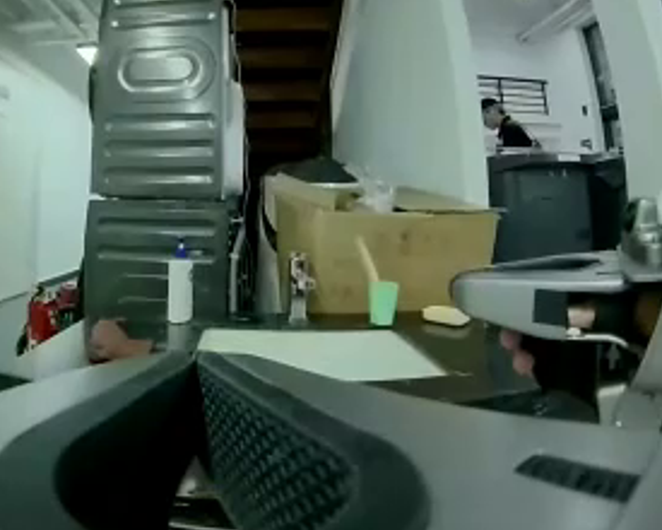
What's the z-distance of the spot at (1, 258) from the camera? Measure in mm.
~2145 millimetres
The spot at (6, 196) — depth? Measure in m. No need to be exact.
~2.10 metres
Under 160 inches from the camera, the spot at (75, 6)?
yes
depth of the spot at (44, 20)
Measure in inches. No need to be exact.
~69 inches
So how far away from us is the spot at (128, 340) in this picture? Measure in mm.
~606 millimetres
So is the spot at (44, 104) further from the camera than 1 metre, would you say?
yes
